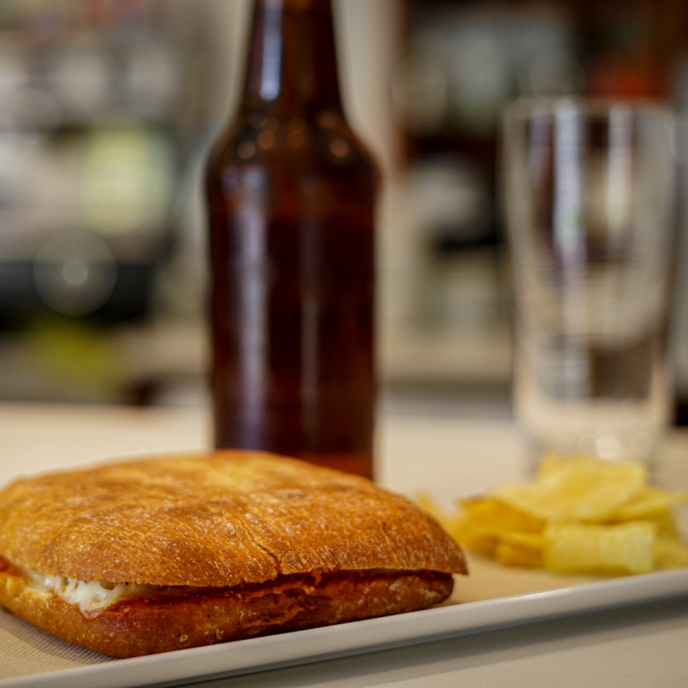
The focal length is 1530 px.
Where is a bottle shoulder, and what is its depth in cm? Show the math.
Position in the image: (292, 144)
Edge pixels: (215, 141), (367, 150)
Size in pixels = sqrt((367 - 215)**2 + (150 - 141)**2) = 152 px
Actual size ~ 5.5 cm
Distance from the camera = focal length * actual size / size in pixels = 1530 * 5.5 / 152 = 55.4 cm
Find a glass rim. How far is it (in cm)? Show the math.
Position in the image: (585, 107)
Edge pixels: (504, 108), (671, 107)
Size in pixels = sqrt((671 - 504)**2 + (108 - 107)**2) = 167 px
Actual size ~ 6.8 cm
Distance from the camera = focal length * actual size / size in pixels = 1530 * 6.8 / 167 = 62.3 cm
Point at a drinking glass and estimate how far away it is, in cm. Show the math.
Position in the image: (589, 271)
Edge pixels: (587, 102), (597, 457)
Size in pixels = sqrt((597 - 587)**2 + (457 - 102)**2) = 355 px
Actual size ~ 14.5 cm
Distance from the camera = focal length * actual size / size in pixels = 1530 * 14.5 / 355 = 62.5 cm
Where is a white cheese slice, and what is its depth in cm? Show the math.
Position in the image: (89, 590)
Edge pixels: (30, 585), (169, 590)
Size in pixels = sqrt((169 - 30)**2 + (590 - 585)**2) = 139 px
Actual size ~ 3.6 cm
Distance from the camera = focal length * actual size / size in pixels = 1530 * 3.6 / 139 = 39.6 cm
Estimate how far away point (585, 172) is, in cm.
61.7
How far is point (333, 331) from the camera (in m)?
0.540
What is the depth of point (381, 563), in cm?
41.4
